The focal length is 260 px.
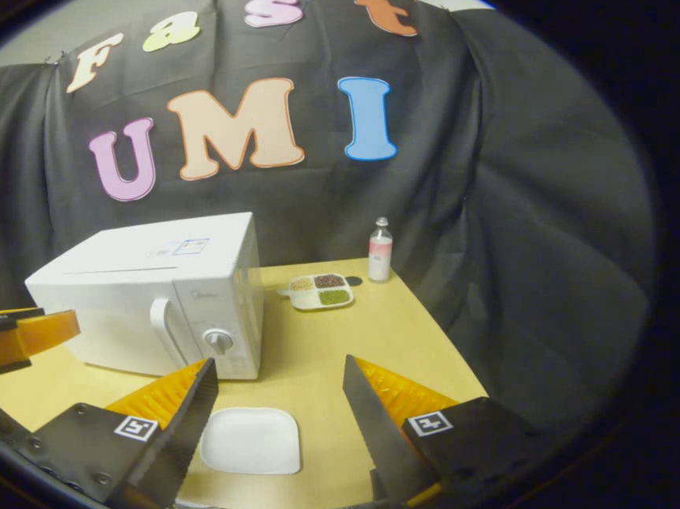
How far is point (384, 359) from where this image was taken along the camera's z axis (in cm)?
43.8

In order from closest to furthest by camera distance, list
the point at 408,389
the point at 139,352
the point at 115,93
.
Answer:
the point at 408,389 → the point at 139,352 → the point at 115,93

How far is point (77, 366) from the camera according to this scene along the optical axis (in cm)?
26.8

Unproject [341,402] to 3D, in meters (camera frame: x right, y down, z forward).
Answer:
(0.018, 0.266, 0.344)

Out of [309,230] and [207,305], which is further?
[309,230]

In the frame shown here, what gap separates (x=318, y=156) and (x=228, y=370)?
641mm

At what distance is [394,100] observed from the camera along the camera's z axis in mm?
628

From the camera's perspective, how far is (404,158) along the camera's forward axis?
2.343 ft

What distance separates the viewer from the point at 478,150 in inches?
27.17

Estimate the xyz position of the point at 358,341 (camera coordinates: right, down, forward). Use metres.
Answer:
(0.046, 0.197, 0.486)

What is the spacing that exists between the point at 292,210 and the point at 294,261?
0.188 m

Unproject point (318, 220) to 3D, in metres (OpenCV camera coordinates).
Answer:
(-0.062, -0.118, 0.762)

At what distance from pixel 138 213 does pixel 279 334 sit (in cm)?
63.9

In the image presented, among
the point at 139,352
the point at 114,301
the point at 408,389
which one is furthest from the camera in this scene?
the point at 139,352

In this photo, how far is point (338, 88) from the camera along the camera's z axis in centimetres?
59.0

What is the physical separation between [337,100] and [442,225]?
0.565 m

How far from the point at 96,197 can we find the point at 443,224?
1.231 meters

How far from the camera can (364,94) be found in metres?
0.605

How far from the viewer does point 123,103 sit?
43.9cm

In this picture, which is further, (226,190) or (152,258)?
(226,190)

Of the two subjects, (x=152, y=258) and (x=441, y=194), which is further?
(x=441, y=194)

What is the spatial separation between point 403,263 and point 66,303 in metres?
0.936

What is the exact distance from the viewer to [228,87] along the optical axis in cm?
52.3
